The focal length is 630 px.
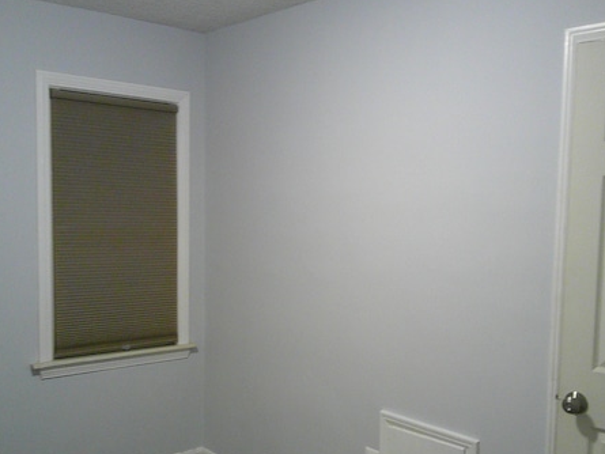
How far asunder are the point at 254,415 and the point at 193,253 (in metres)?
0.99

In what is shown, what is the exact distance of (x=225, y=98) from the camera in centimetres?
356

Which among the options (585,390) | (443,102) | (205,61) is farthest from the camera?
(205,61)

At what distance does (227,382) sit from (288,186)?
3.98ft

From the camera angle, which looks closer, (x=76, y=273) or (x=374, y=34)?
(x=374, y=34)

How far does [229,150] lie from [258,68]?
480mm

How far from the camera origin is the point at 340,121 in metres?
2.88

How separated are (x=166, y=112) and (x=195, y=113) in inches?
7.1

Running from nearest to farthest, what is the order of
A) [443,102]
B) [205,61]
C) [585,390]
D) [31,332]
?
[585,390]
[443,102]
[31,332]
[205,61]

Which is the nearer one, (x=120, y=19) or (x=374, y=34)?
(x=374, y=34)

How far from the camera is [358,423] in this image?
9.14ft

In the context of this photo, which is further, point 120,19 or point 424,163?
point 120,19

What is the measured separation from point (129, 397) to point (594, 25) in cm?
281

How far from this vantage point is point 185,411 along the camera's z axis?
3645mm

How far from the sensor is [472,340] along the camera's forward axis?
2.35 metres

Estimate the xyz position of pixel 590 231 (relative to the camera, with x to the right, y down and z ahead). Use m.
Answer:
(0.92, 0.02, 2.02)

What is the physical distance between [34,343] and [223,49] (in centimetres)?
186

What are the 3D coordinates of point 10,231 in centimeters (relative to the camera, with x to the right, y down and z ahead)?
(-140, 2, 301)

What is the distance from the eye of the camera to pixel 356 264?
2.79m

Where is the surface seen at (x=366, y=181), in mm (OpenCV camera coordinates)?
(276, -195, 2745)

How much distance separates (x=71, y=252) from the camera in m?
3.20

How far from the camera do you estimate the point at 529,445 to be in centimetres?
217

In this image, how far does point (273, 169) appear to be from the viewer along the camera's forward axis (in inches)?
127
